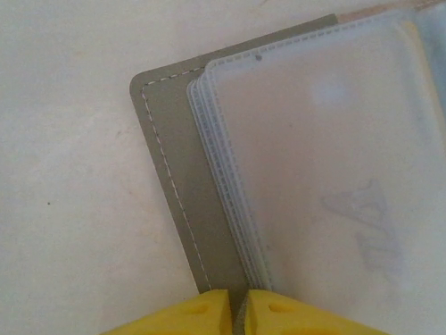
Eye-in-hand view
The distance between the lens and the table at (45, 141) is 0.10 m.
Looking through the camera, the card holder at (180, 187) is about 0.10 m away.
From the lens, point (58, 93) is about 0.10 m away.
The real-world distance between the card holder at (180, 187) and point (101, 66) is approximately 0.04 m.
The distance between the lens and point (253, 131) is 0.09 m.
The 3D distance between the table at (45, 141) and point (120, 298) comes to 0.05 m.
